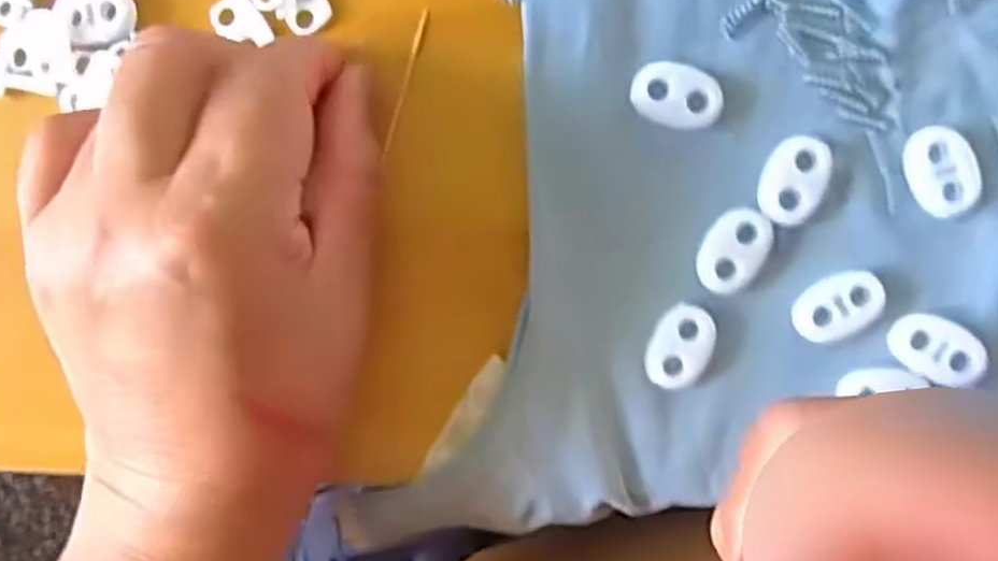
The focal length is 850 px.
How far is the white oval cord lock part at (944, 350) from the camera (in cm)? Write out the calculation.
Edge pixels: (894, 322), (984, 377)
True size ~ 2.6 cm
Size in pixels = sqrt((984 - 894)**2 + (377 - 322)**2) = 105 px
Distance from the camera = focal length * true size / size in pixels = 850 * 2.6 / 105 = 21.0 cm
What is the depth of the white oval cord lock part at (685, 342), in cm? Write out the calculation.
Edge pixels: (680, 303), (680, 390)
True size ~ 2.2 cm
Size in pixels = 390 - 303 = 87 px
Distance from the camera = focal length * true size / size in pixels = 850 * 2.2 / 87 = 21.5 cm
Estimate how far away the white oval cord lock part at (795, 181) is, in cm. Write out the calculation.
Edge pixels: (794, 135), (794, 228)
True size ~ 2.3 cm
Size in pixels = 228 - 135 = 93 px
Distance from the camera = focal length * true size / size in pixels = 850 * 2.3 / 93 = 21.0 cm
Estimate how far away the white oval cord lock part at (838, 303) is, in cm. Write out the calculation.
Edge pixels: (792, 325), (884, 289)
True size ~ 2.5 cm
Size in pixels = sqrt((884 - 792)**2 + (325 - 289)**2) = 99 px
Distance from the camera = focal length * true size / size in pixels = 850 * 2.5 / 99 = 21.5 cm
